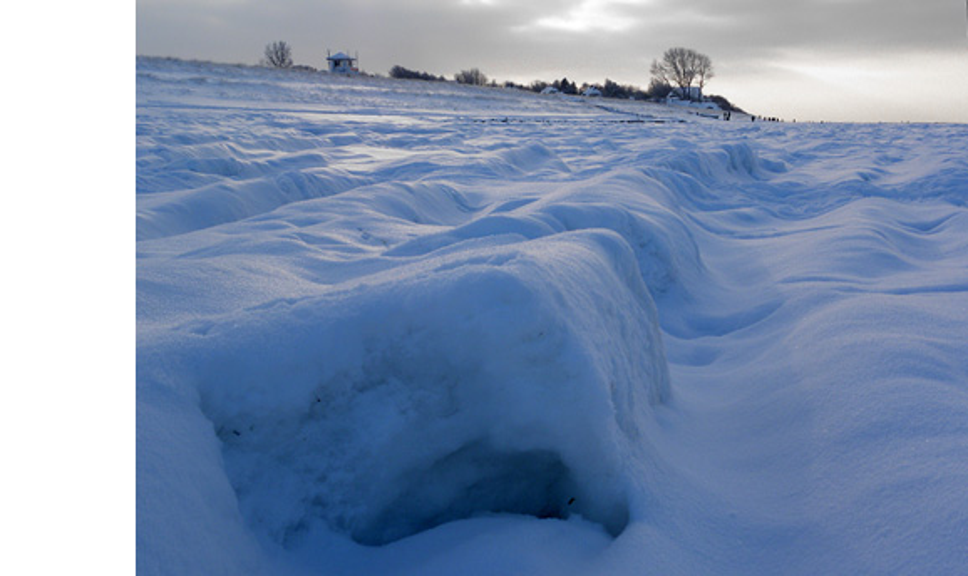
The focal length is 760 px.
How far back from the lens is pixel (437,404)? 4.5ft
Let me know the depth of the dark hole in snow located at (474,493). 4.6ft
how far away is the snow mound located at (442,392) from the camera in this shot 4.5ft
